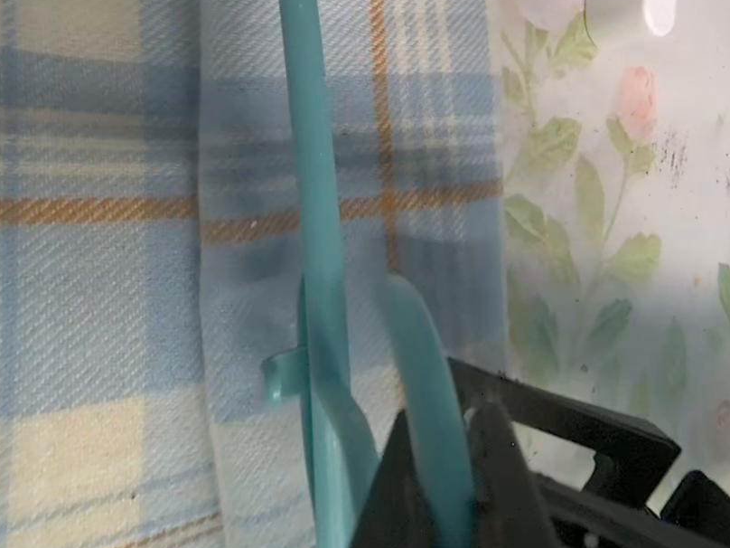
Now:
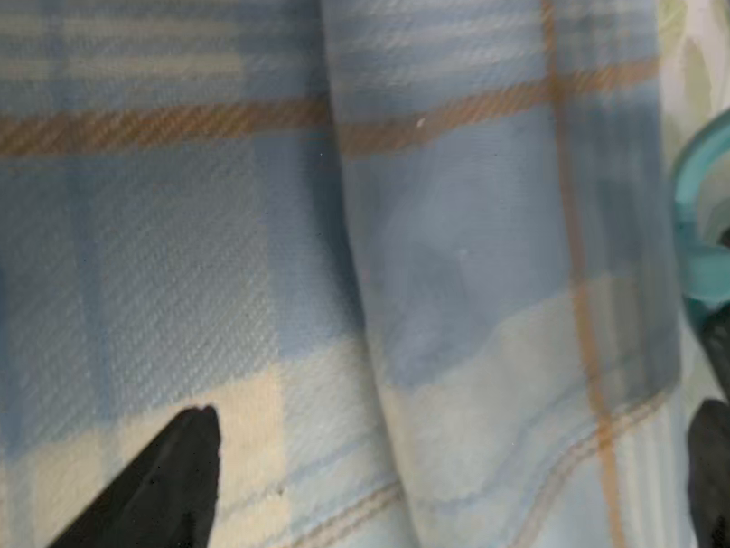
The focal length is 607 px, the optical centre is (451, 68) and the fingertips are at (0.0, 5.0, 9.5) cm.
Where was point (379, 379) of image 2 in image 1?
[209, 415]
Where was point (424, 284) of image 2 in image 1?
[247, 345]
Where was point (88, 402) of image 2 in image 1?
out of view
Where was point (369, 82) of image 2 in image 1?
[221, 191]
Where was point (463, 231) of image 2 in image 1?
[294, 309]
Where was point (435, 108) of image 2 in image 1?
[274, 213]
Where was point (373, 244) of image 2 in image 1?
[210, 310]
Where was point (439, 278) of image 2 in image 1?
[263, 342]
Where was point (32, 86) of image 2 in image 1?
out of view
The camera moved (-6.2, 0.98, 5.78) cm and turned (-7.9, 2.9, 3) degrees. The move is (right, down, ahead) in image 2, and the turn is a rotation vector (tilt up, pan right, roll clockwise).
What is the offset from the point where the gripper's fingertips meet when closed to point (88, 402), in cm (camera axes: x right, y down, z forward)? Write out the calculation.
Match in image 1: out of view, so can't triangulate
Depth by eye ≈ 12.0 cm
Right of the camera ≈ -7.2 cm
Down from the camera ≈ 6.1 cm
From the fingertips = (right, down, depth) − fingertips = (-7.2, 6.1, 12.0) − (0.0, 5.0, 9.5) = (-7.2, 1.1, 2.5) cm
Would the fingertips close on that exact spot? no
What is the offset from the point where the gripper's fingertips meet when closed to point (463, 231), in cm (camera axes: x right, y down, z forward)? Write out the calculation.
Match in image 1: (294, 309)
Lens distortion: small
Corrected for the turn = (294, 309) rotated by (7.9, -2.9, -3) degrees = (279, 227)
Shift in x = 279 − 463 = -184 px
Pixels from centre = 279 − 451 = -172 px
Depth = (focal length × move right − pixels from centre × move ahead) / shift = (607 × (-6.2) − (-172) × 5.78) / (-184) = (-3763.4 − (-994.16)) / (-184) = -2769.24 / (-184) = 15.1 cm
Right of the camera ≈ 0.3 cm
Down from the camera ≈ 3.8 cm
From the fingertips = (right, down, depth) − fingertips = (0.3, 3.8, 15.1) − (0.0, 5.0, 9.5) = (0.3, -1.2, 5.6) cm
Would the fingertips close on that exact spot? no
